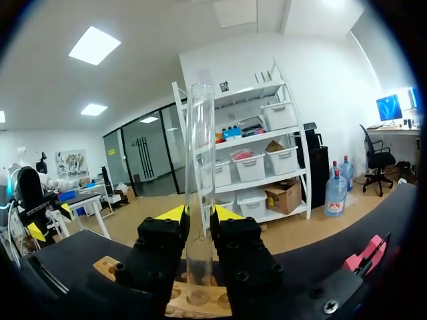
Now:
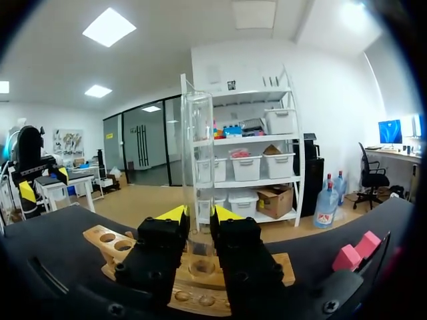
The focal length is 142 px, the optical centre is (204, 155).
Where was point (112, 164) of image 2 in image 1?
[118, 179]
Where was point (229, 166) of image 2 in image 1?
[233, 168]
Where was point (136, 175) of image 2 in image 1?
[143, 187]
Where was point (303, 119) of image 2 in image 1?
[300, 110]
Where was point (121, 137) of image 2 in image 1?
[123, 152]
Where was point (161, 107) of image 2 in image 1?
[158, 116]
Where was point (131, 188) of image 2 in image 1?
[140, 201]
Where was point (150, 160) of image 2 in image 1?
[155, 170]
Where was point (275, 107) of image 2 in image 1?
[271, 102]
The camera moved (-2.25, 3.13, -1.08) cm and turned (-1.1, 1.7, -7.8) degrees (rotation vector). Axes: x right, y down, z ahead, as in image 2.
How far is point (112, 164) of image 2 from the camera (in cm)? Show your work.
In image 1: (118, 179)
Lens distortion: too large to triangulate
Depth by eye ~ 395.0 cm
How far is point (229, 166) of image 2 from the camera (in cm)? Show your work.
In image 1: (233, 168)
Lens distortion: small
Without the rotation = (233, 168) rotated by (1.1, -1.7, 7.8) degrees = (227, 169)
Parallax in y = 169 - 166 = 3 px, too small to triangulate
Depth by eye ~ 145.0 cm
